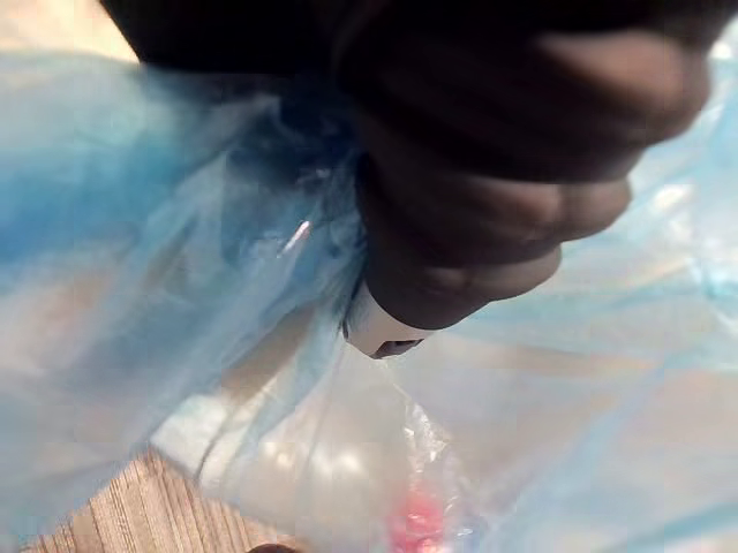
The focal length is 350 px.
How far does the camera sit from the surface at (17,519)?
90 millimeters

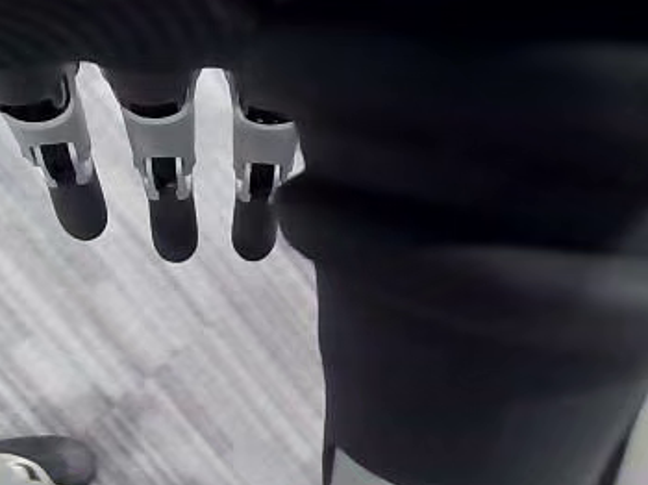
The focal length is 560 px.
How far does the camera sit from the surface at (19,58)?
89 millimeters

